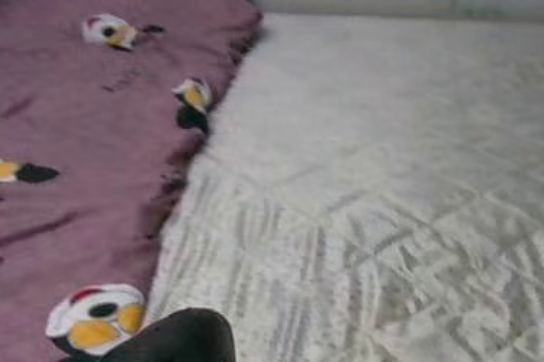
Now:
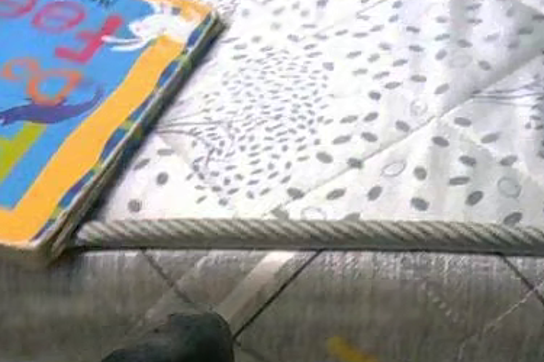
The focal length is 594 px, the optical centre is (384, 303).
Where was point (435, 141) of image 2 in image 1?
out of view
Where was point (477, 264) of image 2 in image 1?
out of view
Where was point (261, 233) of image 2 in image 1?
out of view
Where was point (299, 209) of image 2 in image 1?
out of view
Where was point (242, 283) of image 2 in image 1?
out of view
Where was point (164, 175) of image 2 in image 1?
out of view
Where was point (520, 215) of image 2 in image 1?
out of view
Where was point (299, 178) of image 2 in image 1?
out of view
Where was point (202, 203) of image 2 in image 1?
out of view
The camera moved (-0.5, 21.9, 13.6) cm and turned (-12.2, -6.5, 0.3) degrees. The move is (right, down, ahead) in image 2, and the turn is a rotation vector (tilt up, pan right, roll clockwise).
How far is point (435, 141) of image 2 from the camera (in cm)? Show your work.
Match in image 1: out of view, so can't triangulate
Depth by eye ≈ 26.2 cm
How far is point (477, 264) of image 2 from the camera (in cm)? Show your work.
Match in image 1: out of view, so can't triangulate
Depth by eye ≈ 22.7 cm
